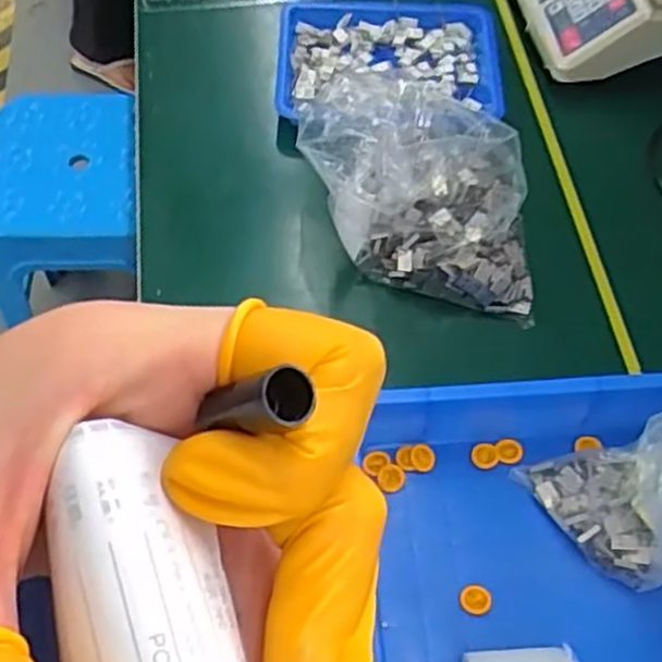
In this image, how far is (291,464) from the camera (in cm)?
11.8

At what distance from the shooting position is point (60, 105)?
1.233 m

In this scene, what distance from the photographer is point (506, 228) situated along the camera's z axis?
0.666 m

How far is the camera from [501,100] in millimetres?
809

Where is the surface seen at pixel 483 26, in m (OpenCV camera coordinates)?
(0.158, -0.312, 0.846)

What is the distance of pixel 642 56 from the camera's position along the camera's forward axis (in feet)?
2.553

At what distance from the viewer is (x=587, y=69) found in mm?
790

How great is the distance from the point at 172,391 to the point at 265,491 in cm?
2.2

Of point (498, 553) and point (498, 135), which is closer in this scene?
point (498, 553)

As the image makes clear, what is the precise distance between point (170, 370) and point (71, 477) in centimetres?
2.2

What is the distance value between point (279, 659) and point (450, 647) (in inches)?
17.15

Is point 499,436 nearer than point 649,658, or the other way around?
point 649,658

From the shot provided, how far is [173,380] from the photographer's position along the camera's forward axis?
12.5 cm

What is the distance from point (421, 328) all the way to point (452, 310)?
3.1 cm

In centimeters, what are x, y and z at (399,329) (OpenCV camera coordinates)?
(5.9, -0.1, 69.1)

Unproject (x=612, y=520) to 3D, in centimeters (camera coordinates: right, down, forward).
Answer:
(19.4, 13.1, 54.1)

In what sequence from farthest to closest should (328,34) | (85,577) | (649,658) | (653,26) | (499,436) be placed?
(328,34), (653,26), (499,436), (649,658), (85,577)

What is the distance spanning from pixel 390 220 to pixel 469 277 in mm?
83

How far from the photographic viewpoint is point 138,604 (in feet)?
0.373

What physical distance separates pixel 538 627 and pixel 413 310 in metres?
0.278

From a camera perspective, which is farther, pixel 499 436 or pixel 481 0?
pixel 481 0

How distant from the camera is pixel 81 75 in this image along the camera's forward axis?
2002 mm

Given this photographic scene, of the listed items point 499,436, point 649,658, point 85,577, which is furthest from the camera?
point 499,436
